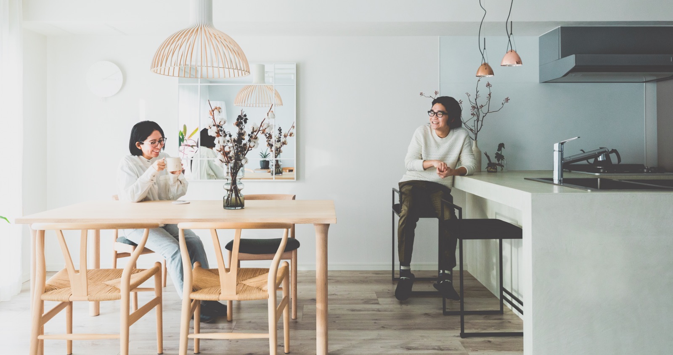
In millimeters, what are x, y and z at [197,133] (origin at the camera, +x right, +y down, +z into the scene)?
(-1231, -386, 3654)

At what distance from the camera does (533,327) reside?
183 centimetres

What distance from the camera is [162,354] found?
2.16 metres

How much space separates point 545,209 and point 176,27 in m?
3.04

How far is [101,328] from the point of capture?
2.47 metres

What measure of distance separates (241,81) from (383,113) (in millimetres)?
1285

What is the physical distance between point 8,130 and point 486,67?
136 inches

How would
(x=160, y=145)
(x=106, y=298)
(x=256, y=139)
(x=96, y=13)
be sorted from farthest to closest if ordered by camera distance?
(x=96, y=13) → (x=160, y=145) → (x=256, y=139) → (x=106, y=298)

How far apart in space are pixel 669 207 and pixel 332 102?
2.54m

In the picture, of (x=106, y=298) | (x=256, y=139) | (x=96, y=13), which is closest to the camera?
(x=106, y=298)

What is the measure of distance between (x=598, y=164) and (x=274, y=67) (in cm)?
288

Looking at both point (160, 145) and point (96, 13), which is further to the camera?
point (96, 13)

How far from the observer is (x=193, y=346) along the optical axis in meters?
2.28

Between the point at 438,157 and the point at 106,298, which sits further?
the point at 438,157

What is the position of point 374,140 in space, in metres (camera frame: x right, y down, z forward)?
(0.34, -0.33, 3.70)

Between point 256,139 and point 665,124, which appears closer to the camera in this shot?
point 256,139

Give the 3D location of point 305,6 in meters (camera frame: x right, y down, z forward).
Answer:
(-0.25, -1.35, 3.26)

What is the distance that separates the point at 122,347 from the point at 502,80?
11.3 ft

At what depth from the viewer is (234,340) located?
7.66 ft

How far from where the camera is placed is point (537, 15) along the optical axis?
3.23 metres

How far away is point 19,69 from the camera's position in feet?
9.99

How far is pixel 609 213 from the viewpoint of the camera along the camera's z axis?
5.88ft

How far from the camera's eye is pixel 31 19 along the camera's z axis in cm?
321
